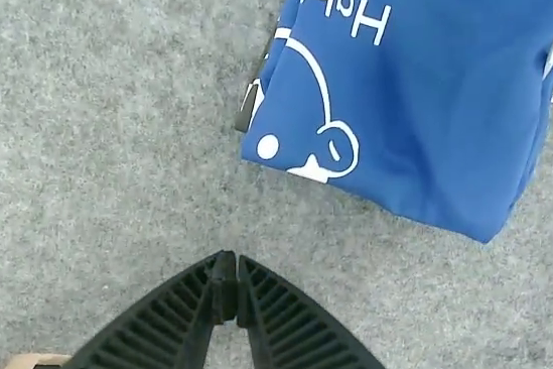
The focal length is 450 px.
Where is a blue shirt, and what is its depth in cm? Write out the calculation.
Pixel: (418, 80)
Opposite edges: (282, 7), (550, 104)
Apparent span = sqrt((550 - 282)^2 + (104 - 7)^2) = 285 px
Actual span ≈ 13.9 cm
Depth = focal length * actual span / apparent span = 450 * 13.9 / 285 = 21.9 cm
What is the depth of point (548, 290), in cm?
29.8
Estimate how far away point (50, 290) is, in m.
0.255
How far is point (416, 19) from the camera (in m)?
0.222
